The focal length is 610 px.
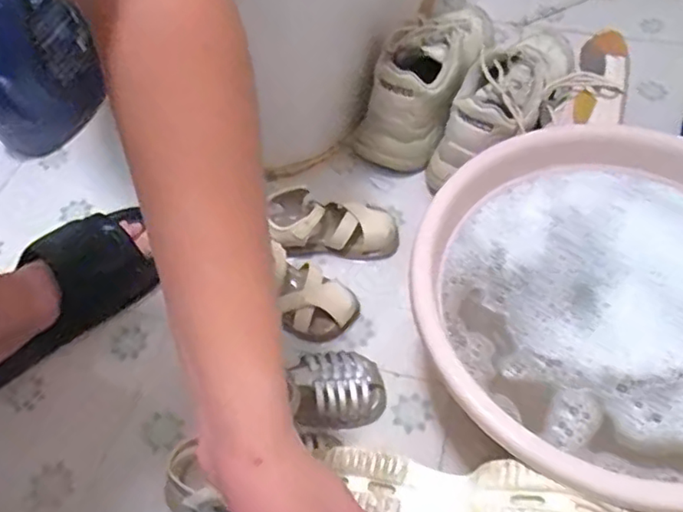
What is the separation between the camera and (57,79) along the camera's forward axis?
781 mm

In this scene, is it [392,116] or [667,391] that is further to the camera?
[392,116]

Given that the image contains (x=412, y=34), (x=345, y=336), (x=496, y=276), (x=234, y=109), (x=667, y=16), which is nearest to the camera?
(x=234, y=109)

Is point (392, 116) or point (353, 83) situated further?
point (353, 83)

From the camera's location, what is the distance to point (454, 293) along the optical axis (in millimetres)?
547

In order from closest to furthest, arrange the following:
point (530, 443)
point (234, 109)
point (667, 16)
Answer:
point (234, 109) < point (530, 443) < point (667, 16)

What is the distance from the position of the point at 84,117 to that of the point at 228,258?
57.8cm

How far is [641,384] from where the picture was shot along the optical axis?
19.10 inches

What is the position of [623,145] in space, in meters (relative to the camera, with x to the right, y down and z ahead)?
(0.273, -0.107, 0.585)

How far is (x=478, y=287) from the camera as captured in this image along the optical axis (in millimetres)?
547

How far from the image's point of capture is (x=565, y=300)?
0.54 m

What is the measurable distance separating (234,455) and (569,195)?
41.9 centimetres

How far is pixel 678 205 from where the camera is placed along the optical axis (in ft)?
1.91

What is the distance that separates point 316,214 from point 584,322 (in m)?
0.30

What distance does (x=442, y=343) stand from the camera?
474mm

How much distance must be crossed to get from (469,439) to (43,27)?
67.3 cm

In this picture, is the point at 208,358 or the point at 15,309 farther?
the point at 15,309

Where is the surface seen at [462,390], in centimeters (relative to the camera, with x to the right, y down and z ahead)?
(9.1, 10.0, 45.5)

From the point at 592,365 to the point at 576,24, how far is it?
0.65 meters

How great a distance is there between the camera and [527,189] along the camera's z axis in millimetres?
605

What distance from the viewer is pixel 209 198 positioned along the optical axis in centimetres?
32.3

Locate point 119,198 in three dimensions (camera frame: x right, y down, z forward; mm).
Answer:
(-290, -76, 818)

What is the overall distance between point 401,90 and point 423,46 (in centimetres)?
7.3
